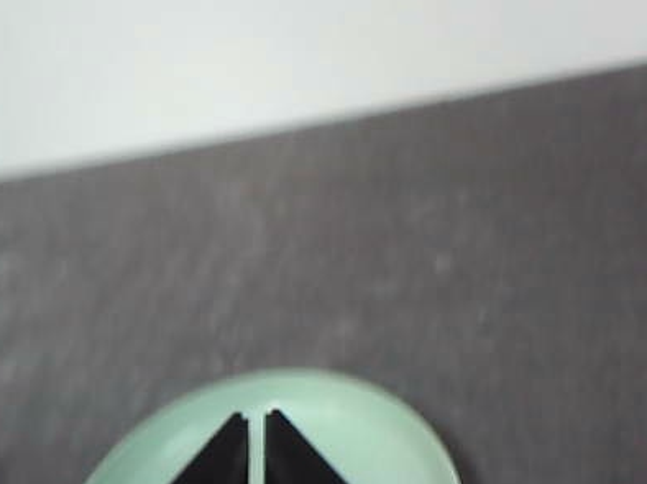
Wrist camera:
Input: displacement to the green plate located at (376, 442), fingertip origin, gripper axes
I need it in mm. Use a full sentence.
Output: Getting the fingertips onto the green plate requires moving 65 mm to the right, 159 mm down and 224 mm forward.
